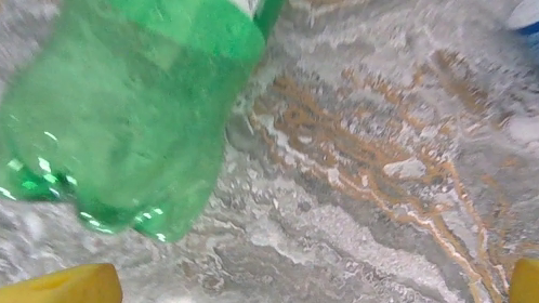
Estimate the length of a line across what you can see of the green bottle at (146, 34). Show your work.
True size ≈ 5.5 cm
Opposite edges: (62, 2), (250, 74)
Size in pixels = √((250 - 62)² + (74 - 2)²) = 201 px
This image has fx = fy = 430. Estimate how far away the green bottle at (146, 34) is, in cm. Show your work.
Distance = focal length · true size / size in pixels = 430 · 5.5 / 201 = 11.8 cm
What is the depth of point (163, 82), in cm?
11.1
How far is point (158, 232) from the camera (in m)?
0.125
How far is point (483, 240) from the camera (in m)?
0.167
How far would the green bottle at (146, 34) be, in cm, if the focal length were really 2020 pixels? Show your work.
Distance = focal length · true size / size in pixels = 2020 · 5.5 / 201 = 55.3 cm
